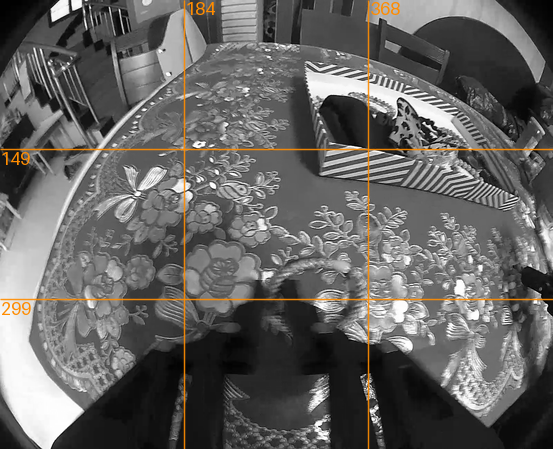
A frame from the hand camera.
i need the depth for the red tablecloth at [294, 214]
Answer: From the lens, the red tablecloth at [294, 214] is about 6.2 inches away.
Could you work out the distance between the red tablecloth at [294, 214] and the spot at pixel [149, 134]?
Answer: The spot at pixel [149, 134] lies at a distance from the red tablecloth at [294, 214] of about 8.1 inches.
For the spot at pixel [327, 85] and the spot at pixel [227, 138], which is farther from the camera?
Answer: Of the spot at pixel [327, 85] and the spot at pixel [227, 138], the more distant from the viewpoint is the spot at pixel [327, 85].
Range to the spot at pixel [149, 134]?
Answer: From the viewpoint of this photo, the spot at pixel [149, 134] is 8.1 inches away.
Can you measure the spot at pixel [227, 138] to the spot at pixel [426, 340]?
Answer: A string stretched from the spot at pixel [227, 138] to the spot at pixel [426, 340] would measure 9.9 inches.
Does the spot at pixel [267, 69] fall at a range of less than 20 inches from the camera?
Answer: Yes
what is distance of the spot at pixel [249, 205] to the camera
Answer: The spot at pixel [249, 205] has a depth from the camera of 6.3 inches.
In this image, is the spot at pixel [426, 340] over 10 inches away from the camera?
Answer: No
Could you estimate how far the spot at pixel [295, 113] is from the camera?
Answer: From the look of it, the spot at pixel [295, 113] is 8.9 inches from the camera.
